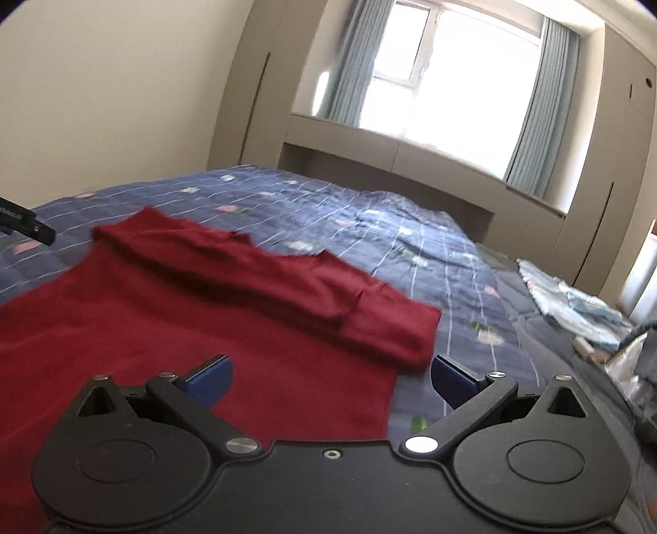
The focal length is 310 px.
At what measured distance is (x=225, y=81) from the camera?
1650 mm

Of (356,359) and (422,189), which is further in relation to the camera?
(422,189)

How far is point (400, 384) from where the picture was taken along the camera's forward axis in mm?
283

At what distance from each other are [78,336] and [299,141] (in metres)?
1.794

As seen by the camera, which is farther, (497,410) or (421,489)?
(497,410)

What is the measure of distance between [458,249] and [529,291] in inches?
11.67

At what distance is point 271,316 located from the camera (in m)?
0.314

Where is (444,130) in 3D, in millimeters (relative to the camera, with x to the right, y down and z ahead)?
(817, -1114, 1945)

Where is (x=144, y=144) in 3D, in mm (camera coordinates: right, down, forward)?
(-1023, -748, 1300)

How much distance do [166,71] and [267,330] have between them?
1698 millimetres

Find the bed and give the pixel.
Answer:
[390,230]

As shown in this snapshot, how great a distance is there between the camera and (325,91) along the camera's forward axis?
1939 millimetres

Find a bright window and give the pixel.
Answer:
(447, 82)

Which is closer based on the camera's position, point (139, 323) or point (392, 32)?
point (139, 323)

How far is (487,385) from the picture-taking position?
90mm

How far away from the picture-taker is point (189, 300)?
1.004 ft

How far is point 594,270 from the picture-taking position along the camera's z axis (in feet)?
4.952

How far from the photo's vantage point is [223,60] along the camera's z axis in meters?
1.512
